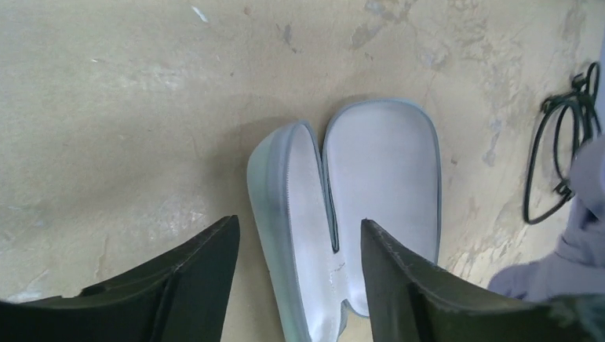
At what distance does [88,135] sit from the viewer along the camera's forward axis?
0.16m

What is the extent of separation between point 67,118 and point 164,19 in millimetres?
64

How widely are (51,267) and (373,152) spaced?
0.21m

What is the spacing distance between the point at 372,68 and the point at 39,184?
212mm

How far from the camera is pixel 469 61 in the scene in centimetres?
32.4

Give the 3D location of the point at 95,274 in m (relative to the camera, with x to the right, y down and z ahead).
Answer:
(-0.101, 0.051, 0.169)

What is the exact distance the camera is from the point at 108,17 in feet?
0.50

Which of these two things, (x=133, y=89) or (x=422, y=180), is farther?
(x=422, y=180)

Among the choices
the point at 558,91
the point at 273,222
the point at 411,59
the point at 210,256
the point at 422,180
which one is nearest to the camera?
the point at 210,256

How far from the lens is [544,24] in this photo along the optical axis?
0.40 m

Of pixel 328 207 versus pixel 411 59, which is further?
pixel 411 59

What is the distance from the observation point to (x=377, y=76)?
0.26 metres

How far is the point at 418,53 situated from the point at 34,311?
0.958 ft

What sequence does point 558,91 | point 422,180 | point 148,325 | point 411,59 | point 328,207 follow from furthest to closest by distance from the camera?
point 558,91
point 422,180
point 411,59
point 328,207
point 148,325

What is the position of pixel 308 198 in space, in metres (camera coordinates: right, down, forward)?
(0.004, 0.018, 0.220)

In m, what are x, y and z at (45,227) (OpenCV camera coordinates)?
(-0.115, 0.025, 0.156)

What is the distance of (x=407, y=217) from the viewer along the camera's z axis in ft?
1.01

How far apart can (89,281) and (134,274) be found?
0.11 meters

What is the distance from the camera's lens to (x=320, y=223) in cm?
23.4

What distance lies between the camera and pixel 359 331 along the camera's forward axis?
310 millimetres

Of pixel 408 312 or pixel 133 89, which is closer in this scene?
pixel 408 312

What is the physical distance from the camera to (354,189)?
10.06 inches

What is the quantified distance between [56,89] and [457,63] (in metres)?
0.31
